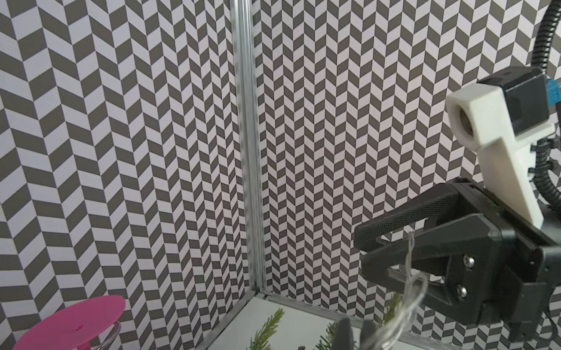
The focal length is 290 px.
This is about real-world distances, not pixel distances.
the spot at column 89, row 122 to the spot at column 501, row 20 dist ... 64.8cm
the spot at column 258, row 119 observed depth ... 69.9cm
camera range to the spot at column 160, row 225 ... 57.4cm
depth order the spot at column 501, row 20 vs the spot at column 220, row 102 - farther ... The spot at column 220, row 102
the spot at column 9, row 217 camera distance ... 38.5cm
sensor-to-spot at column 54, row 267 distance ... 44.1cm
d(the spot at column 9, row 217, the spot at column 54, row 267) ... 8.9cm
depth to the spot at column 89, row 122 ... 43.0cm
